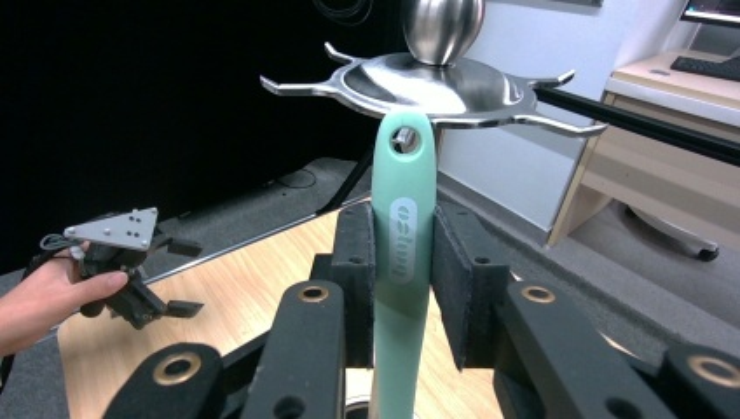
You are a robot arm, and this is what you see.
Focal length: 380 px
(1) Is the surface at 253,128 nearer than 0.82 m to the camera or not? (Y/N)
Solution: N
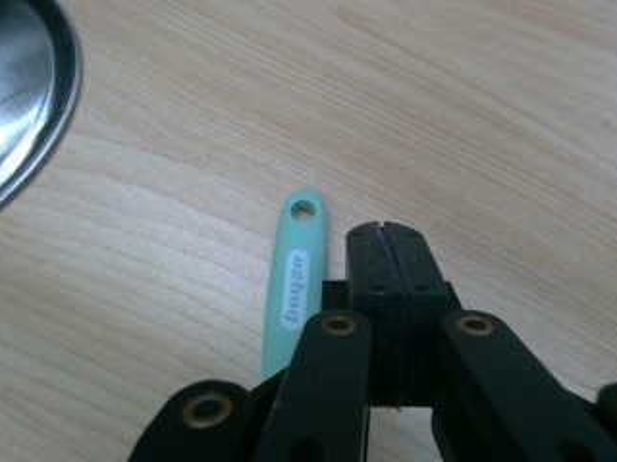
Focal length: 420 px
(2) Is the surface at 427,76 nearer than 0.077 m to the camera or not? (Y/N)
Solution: N
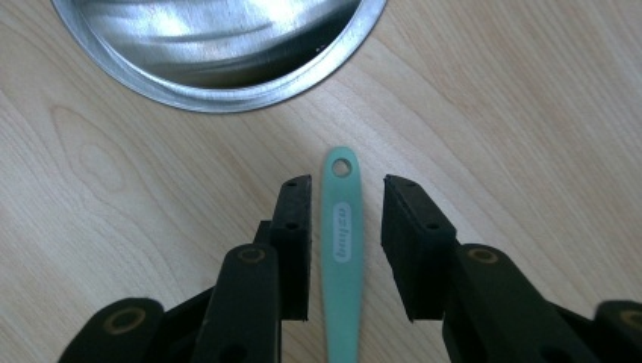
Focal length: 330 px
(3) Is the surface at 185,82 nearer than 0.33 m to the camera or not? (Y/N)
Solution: Y
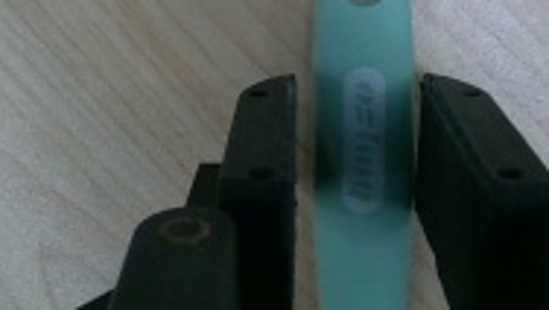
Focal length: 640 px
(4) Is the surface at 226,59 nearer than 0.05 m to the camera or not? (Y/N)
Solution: N
